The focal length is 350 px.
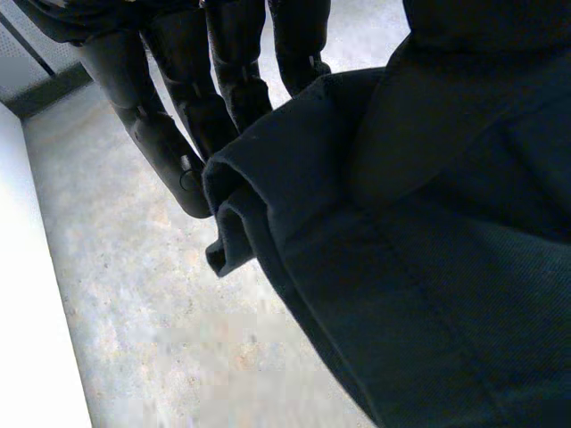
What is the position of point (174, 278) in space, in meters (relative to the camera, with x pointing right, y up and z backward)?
(-0.207, -0.114, -0.648)

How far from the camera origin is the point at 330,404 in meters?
0.505

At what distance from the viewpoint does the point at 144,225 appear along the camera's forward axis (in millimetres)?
720

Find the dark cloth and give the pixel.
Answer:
[401,223]

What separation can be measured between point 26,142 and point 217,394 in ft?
2.747

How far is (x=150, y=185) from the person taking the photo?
0.766 metres

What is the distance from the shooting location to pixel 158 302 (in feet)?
2.076

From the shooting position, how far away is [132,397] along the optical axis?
56.6cm

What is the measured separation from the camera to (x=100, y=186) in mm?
792

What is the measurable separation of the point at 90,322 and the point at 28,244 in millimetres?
209

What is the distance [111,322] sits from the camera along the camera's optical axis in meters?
0.633

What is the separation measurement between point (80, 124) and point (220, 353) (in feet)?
2.351

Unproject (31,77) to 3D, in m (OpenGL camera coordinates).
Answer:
(-0.673, 0.370, -0.917)

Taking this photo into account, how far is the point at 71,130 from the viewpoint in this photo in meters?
0.901

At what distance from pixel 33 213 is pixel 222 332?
0.524 m

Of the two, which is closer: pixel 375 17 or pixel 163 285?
pixel 163 285

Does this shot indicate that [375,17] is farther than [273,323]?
Yes
